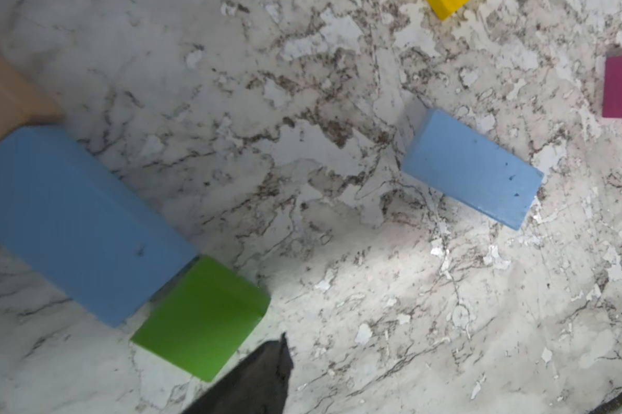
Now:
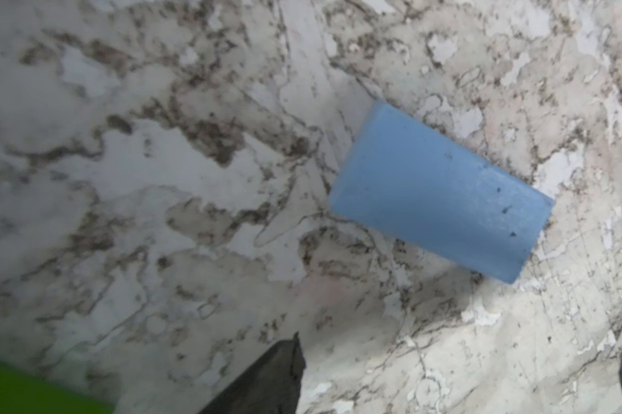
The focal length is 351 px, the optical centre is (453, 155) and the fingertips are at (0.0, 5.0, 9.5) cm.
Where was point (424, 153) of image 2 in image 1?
[460, 139]
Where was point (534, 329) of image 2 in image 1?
[536, 276]
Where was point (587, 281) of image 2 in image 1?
[575, 242]
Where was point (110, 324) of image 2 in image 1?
[272, 243]
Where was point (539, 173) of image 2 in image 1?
[535, 160]
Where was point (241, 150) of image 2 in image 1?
[350, 138]
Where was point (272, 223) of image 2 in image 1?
[365, 185]
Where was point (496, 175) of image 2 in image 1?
[505, 154]
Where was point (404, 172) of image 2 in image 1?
[448, 150]
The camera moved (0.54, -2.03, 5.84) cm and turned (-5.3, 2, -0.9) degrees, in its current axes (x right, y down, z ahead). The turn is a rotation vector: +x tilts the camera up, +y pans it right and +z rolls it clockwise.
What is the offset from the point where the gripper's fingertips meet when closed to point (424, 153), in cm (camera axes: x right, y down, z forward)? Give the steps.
In image 1: (460, 139)
Lens distortion: small
Corrected for the turn = (460, 139) rotated by (5.3, -2, 0.9) degrees = (448, 106)
Parallax in y = 106 - 153 = -47 px
Pixels from centre = 106 - 155 = -49 px
Depth = (focal length × move down - pixels from centre × move ahead) / parallax = (351 × (-2.03) - (-49) × 5.84) / (-47) = (-712.53 - (-286.16)) / (-47) = -426.37 / (-47) = 9.1 cm
Right of the camera = (x - centre x) × depth / focal length = (424 - 453) × 9.1 / 351 = -0.8 cm
Down from the camera = (y - centre y) × depth / focal length = (153 - 155) × 9.1 / 351 = -0.1 cm
From the fingertips = (right, down, depth) - fingertips = (-0.8, -0.1, 9.1) - (0.0, 5.0, 9.5) = (-0.8, -5.1, -0.4) cm
Between the fingers? no
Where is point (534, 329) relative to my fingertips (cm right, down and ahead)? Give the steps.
In image 1: (536, 276)
Lens distortion: small
Corrected for the turn = (536, 276) rotated by (5.3, -2, 0.9) degrees = (520, 241)
Parallax in y = 241 - 329 = -88 px
Pixels from centre = 241 - 155 = 86 px
Depth = (focal length × move down - pixels from centre × move ahead) / parallax = (351 × (-2.03) - 86 × 5.84) / (-88) = (-712.53 - 502.24) / (-88) = -1214.77 / (-88) = 13.8 cm
Right of the camera ≈ 3.2 cm
Down from the camera ≈ 6.5 cm
From the fingertips = (right, down, depth) - fingertips = (3.2, 6.5, 13.8) - (0.0, 5.0, 9.5) = (3.2, 1.5, 4.3) cm
Between the fingers? no
